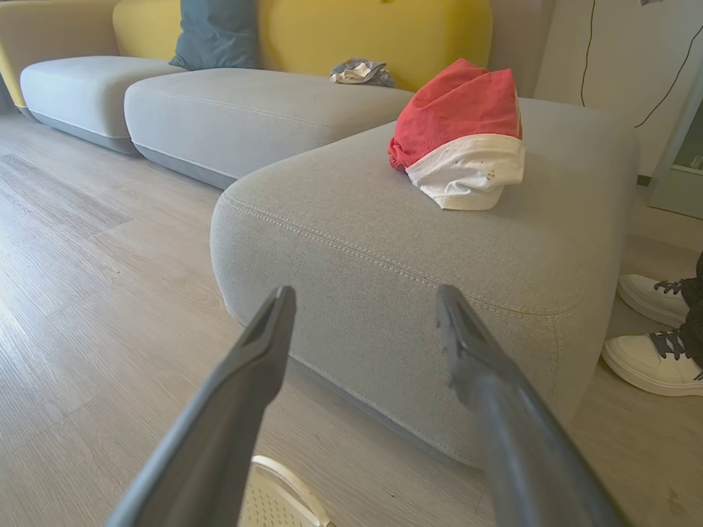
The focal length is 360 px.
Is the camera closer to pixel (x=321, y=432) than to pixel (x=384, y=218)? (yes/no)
No.
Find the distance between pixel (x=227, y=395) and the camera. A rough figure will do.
Approximately 7 cm.
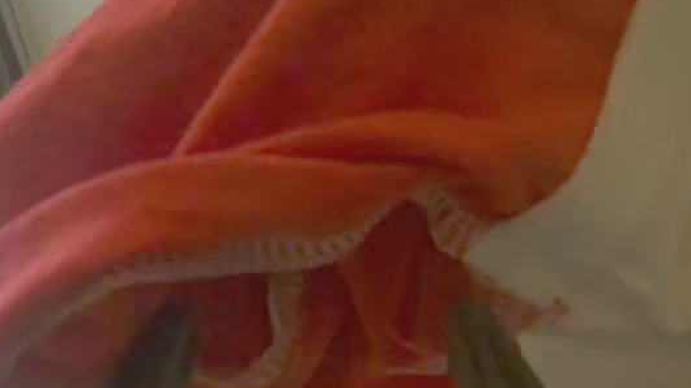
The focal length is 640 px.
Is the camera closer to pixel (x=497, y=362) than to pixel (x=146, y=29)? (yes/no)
Yes.
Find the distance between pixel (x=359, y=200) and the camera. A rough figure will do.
Approximately 9 cm.
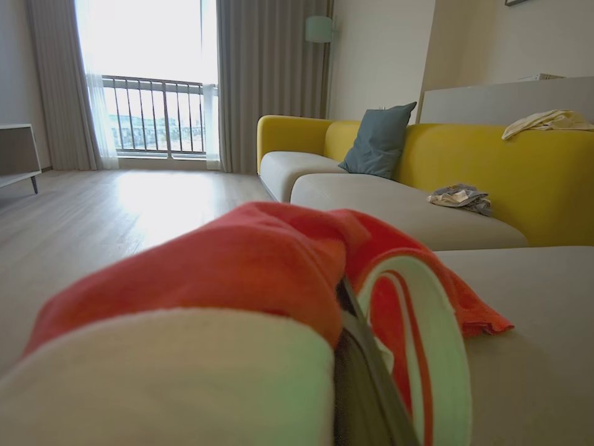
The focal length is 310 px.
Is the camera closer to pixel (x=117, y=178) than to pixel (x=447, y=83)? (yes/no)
No.
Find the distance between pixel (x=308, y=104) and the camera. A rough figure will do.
Approximately 365 cm.
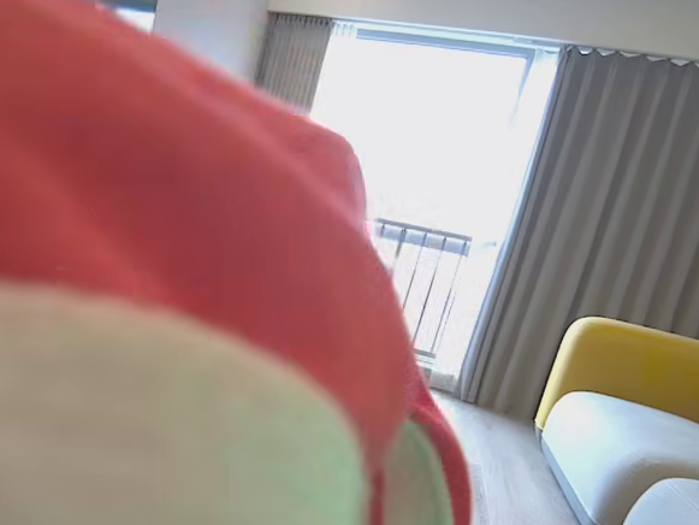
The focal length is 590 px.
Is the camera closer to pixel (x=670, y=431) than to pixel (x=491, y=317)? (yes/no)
Yes.
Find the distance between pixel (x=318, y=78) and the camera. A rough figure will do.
Approximately 372 cm.
